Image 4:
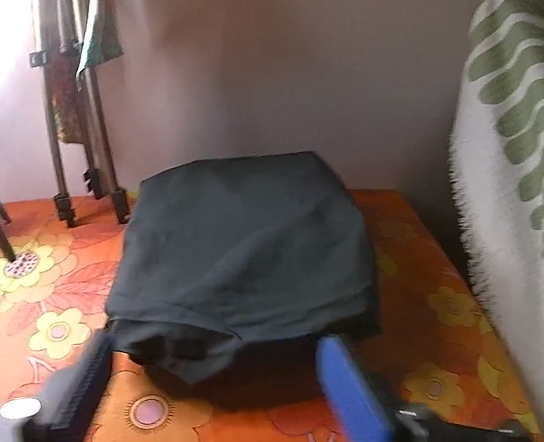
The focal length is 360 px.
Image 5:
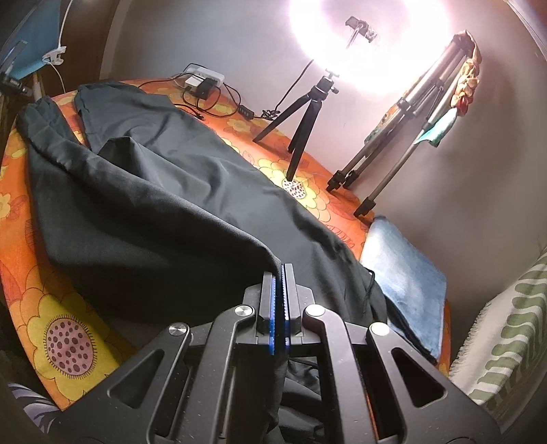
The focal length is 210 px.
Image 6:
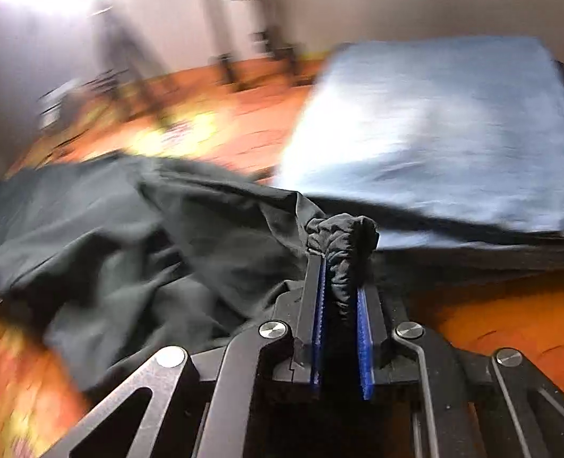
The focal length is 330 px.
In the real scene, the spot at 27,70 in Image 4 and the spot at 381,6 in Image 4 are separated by 520 millimeters, point to point.
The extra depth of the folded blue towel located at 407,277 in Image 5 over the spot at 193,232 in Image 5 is 214 millimeters.
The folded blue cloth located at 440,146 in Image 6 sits 201 millimeters from the camera.
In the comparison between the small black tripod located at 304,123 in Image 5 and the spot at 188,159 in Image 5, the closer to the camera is the spot at 188,159 in Image 5.
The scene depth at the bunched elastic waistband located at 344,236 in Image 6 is 117 millimeters.
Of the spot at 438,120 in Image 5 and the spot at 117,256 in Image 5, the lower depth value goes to the spot at 117,256 in Image 5.
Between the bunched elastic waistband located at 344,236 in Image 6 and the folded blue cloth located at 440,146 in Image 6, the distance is 132 millimeters.
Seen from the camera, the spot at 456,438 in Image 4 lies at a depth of 66 millimeters.
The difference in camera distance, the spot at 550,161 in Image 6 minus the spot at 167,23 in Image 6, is -279 millimeters.
